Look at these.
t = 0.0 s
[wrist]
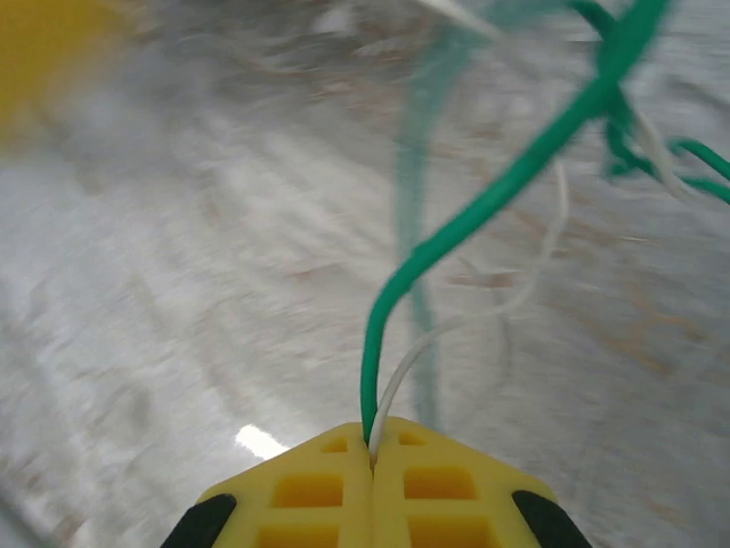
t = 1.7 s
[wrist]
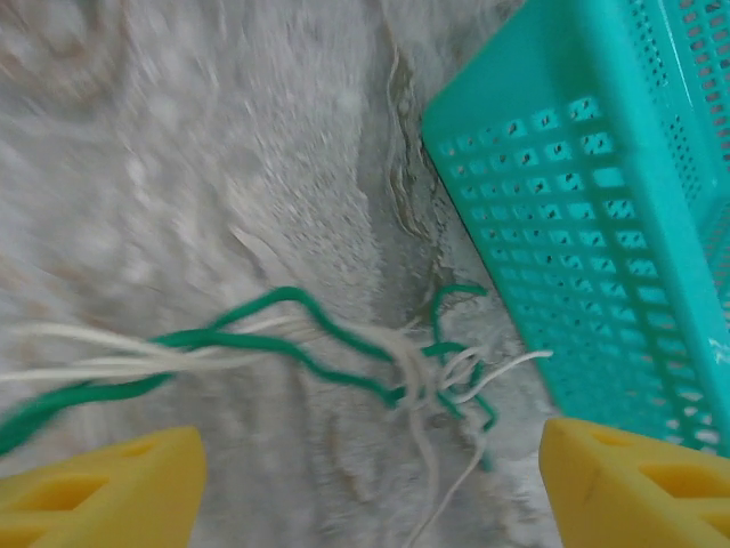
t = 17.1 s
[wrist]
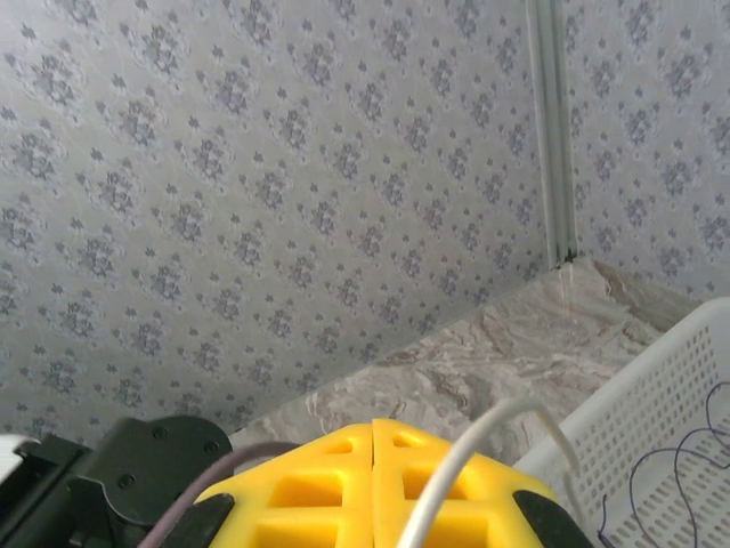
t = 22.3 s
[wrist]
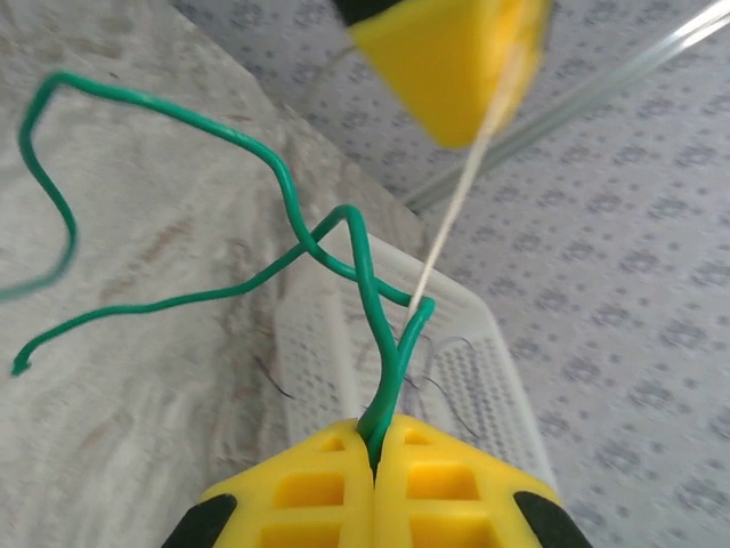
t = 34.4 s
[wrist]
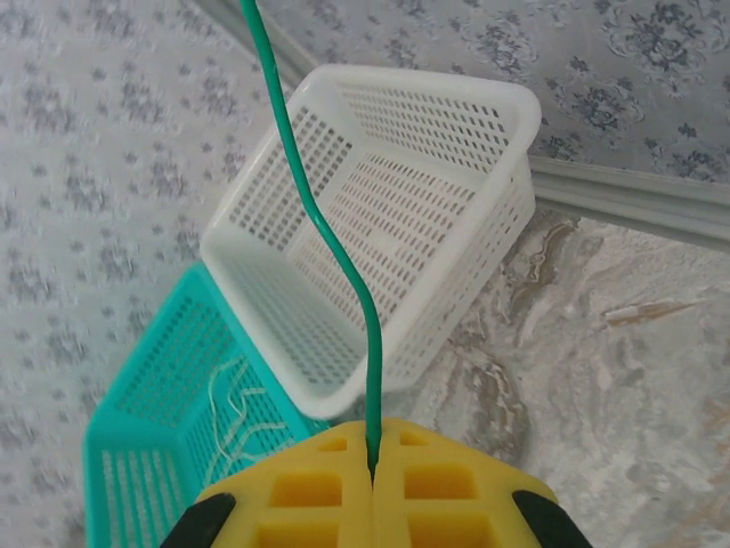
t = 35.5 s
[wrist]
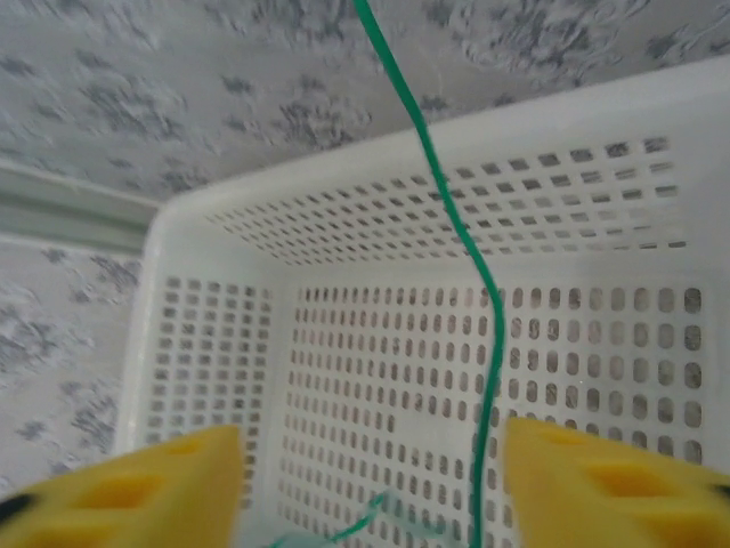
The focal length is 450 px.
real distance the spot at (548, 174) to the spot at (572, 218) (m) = 0.03
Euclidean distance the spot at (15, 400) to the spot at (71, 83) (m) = 0.21
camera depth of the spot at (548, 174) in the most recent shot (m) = 0.16
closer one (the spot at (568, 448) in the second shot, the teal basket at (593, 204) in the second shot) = spot at (568, 448) in the second shot
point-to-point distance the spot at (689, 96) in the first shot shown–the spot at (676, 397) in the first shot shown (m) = 0.10
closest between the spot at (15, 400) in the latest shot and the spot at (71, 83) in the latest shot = spot at (71, 83) in the latest shot
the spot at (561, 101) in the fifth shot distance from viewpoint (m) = 0.35
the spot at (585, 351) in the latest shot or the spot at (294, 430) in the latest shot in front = spot at (585, 351) in the latest shot
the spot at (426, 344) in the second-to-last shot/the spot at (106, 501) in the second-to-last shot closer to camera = spot at (426, 344) in the second-to-last shot
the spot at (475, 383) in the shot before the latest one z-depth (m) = 0.34
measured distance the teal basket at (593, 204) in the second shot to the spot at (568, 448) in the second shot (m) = 0.08
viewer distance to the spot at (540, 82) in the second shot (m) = 0.12
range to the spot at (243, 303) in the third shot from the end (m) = 0.39
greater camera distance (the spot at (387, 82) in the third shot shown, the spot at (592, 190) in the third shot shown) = spot at (592, 190) in the third shot shown
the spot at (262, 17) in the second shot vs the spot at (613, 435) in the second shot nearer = spot at (613, 435) in the second shot
